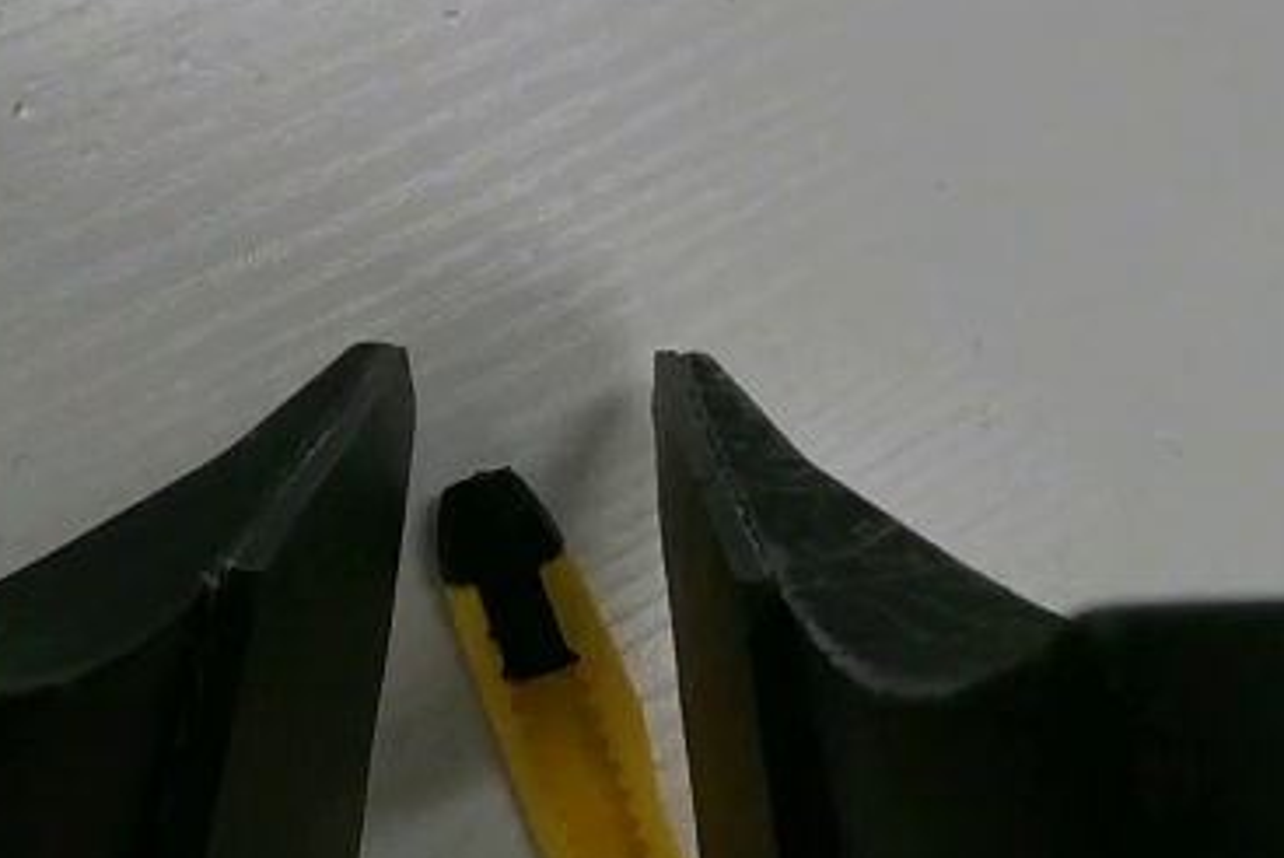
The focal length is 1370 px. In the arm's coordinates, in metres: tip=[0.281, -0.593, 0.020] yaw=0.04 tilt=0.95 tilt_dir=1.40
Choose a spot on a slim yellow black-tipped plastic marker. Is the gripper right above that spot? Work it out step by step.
Slim yellow black-tipped plastic marker: pixel (523, 611)
Going straight down, the gripper lands at: (514, 372)
Error right in the image ≈ 0.001 m
Error up in the image ≈ -0.026 m
Image right, in the arm's axes = (cos(yaw), sin(yaw)) = (cos(0.04), sin(0.04)) = (0.999, 0.040)
Image up, in the arm's axes = (-sin(yaw), cos(yaw)) = (-0.040, 0.999)
Move = error right × image right + error up × image up = 0.001 × (0.999, 0.040) + (-0.026) × (-0.040, 0.999) = (0.002, -0.026) m
New position = tip + move = (0.281, -0.593) + (0.002, -0.026) = (0.283, -0.619) m
Distance to move = √(0.002² + (-0.026)²) = 0.026 m
Lined up (within 0.02 m)? 0.026 ≥ 0.02, so no
